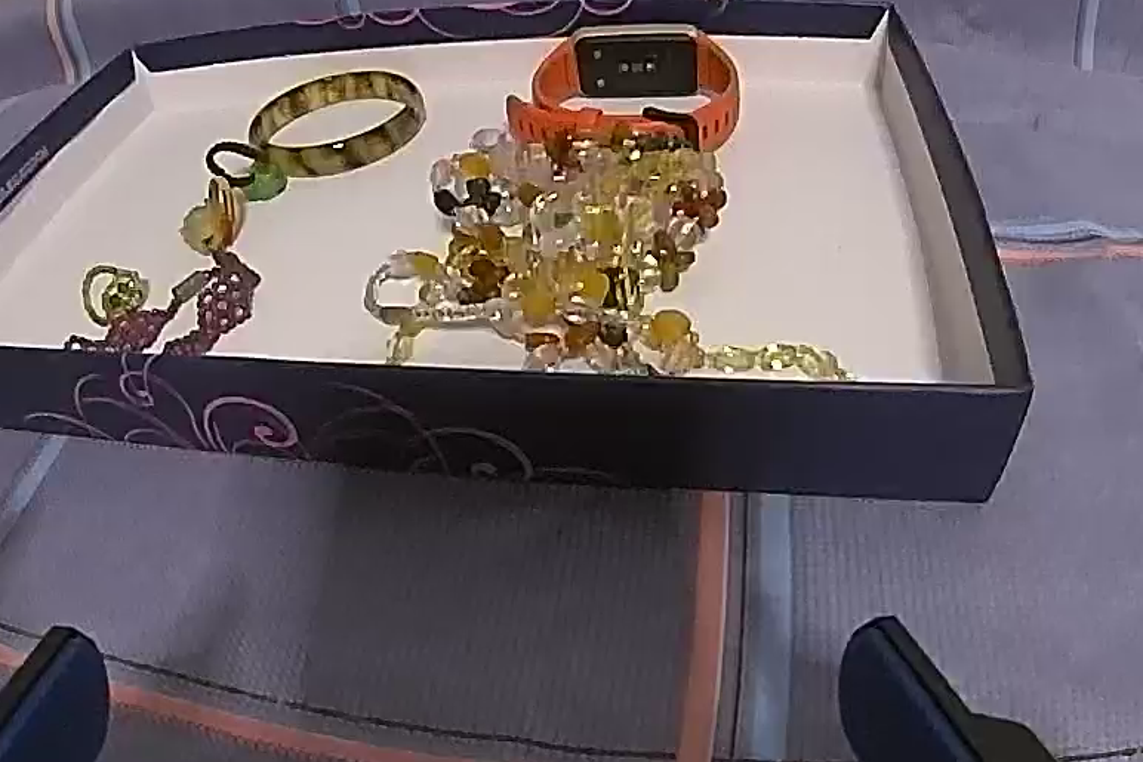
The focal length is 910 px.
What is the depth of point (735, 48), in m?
0.288
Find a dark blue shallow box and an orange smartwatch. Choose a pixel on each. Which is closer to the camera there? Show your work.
Dark blue shallow box: pixel (555, 426), depth ≈ 17.2 cm
Orange smartwatch: pixel (655, 59), depth ≈ 28.5 cm
Comparison: 17.2 < 28.5
Closer to the camera: dark blue shallow box
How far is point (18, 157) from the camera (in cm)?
29.4
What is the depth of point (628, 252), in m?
0.216
